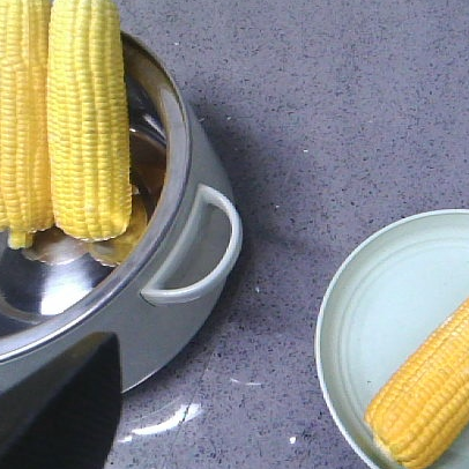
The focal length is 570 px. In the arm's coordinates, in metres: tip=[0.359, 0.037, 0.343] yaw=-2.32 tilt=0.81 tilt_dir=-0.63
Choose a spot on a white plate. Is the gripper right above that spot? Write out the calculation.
White plate: pixel (409, 275)
Spot straight below the gripper: (352, 462)
Gap right in the picture ≈ 0.045 m
Gap up in the picture ≈ 0.124 m
Picture right, in the arm's axes = (cos(yaw), sin(yaw)) = (cos(-2.32), sin(-2.32)) = (-0.681, -0.732)
Picture up, in the arm's axes = (-sin(yaw), cos(yaw)) = (0.732, -0.681)
Move = gap right · picture right + gap up · picture up = 0.045 · (-0.681, -0.732) + 0.124 · (0.732, -0.681) = (0.060, -0.117) m
Goal = tip + move = (0.359, 0.037) + (0.060, -0.117) = (0.419, -0.080) m
Distance to move = √(0.060² + (-0.117)²) = 0.131 m
Lined up (within 0.02 m)? 0.131 ≥ 0.02, so no
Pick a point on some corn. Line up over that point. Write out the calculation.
Corn: pixel (422, 410)
Spot straight below the gripper: (352, 462)
Gap right in the picture ≈ 0.043 m
Gap up in the picture ≈ 0.025 m
Picture right, in the arm's axes = (cos(yaw), sin(yaw)) = (cos(-2.32), sin(-2.32)) = (-0.681, -0.732)
Picture up, in the arm's axes = (-sin(yaw), cos(yaw)) = (0.732, -0.681)
Move = gap right · picture right + gap up · picture up = 0.043 · (-0.681, -0.732) + 0.025 · (0.732, -0.681) = (-0.011, -0.049) m
Goal = tip + move = (0.359, 0.037) + (-0.011, -0.049) = (0.348, -0.012) m
Distance to move = √((-0.011)² + (-0.049)²) = 0.050 m
Lined up to begin with (within 0.02 m)? 0.050 ≥ 0.02, so no
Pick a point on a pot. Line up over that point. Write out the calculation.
Pot: pixel (13, 309)
Spot straight below the gripper: (352, 462)
Gap right in the picture ≈ -0.234 m
Gap up in the picture ≈ 0.099 m
Picture right, in the arm's axes = (cos(yaw), sin(yaw)) = (cos(-2.32), sin(-2.32)) = (-0.681, -0.732)
Picture up, in the arm's axes = (-sin(yaw), cos(yaw)) = (0.732, -0.681)
Move = gap right · picture right + gap up · picture up = -0.234 · (-0.681, -0.732) + 0.099 · (0.732, -0.681) = (0.232, 0.104) m
Goal = tip + move = (0.359, 0.037) + (0.232, 0.104) = (0.591, 0.141) m
Distance to move = √(0.232² + 0.104²) = 0.254 m
Lined up to begin with (within 0.02 m)? 0.254 ≥ 0.02, so no
